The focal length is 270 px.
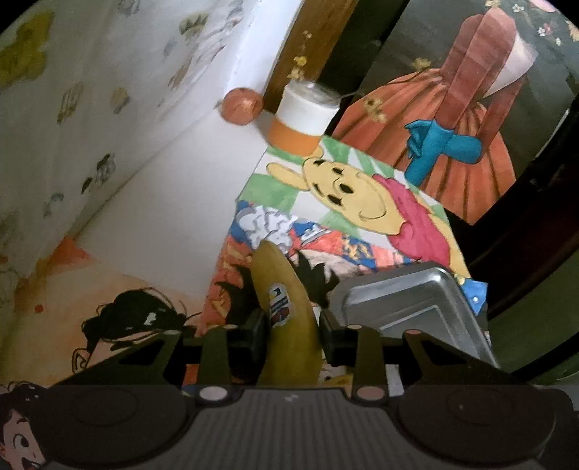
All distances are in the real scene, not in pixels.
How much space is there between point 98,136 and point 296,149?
290 mm

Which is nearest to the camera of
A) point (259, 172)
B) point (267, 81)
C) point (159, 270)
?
point (159, 270)

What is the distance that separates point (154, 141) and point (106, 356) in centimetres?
23.3

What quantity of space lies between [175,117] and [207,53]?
0.098 m

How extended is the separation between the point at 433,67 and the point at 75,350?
79.5 cm

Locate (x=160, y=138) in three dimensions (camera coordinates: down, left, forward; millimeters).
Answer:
(-133, 154, 269)

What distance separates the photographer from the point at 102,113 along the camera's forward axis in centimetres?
12.7

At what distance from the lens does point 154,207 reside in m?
0.229

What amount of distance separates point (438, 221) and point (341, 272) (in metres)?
0.310

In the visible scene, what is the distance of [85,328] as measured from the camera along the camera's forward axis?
139 millimetres

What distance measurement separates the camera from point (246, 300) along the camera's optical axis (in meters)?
0.210

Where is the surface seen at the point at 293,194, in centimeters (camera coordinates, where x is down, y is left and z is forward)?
(-7.0, -0.2, 32.5)

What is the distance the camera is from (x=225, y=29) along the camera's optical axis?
20.9 centimetres

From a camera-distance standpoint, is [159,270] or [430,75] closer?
[159,270]

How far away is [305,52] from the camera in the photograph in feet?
1.133

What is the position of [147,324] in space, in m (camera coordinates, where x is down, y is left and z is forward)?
(0.052, 0.102, 0.166)

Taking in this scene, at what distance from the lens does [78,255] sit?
0.159 m

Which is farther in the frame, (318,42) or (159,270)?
(318,42)

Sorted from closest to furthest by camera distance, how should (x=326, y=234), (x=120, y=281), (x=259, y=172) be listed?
(x=120, y=281)
(x=326, y=234)
(x=259, y=172)

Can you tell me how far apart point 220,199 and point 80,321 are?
0.184 metres

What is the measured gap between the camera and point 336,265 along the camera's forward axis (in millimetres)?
272

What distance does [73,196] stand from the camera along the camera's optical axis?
132 millimetres

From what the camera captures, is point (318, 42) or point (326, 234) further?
point (318, 42)
